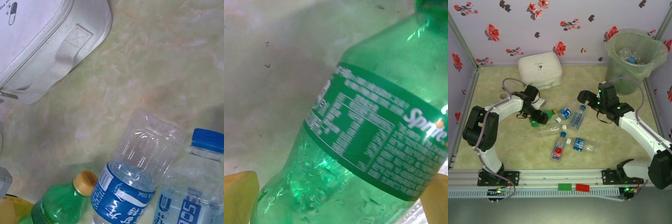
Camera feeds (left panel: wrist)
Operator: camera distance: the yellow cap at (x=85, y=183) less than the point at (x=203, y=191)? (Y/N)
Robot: N.
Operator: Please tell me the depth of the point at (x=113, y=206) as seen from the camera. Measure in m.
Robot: 0.236 meters.
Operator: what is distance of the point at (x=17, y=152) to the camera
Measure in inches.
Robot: 18.8 inches.
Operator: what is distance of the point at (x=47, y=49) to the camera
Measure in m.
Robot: 0.351 meters.
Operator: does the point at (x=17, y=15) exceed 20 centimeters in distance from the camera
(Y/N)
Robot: Y.
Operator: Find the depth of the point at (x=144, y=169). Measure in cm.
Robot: 23.1 centimeters.
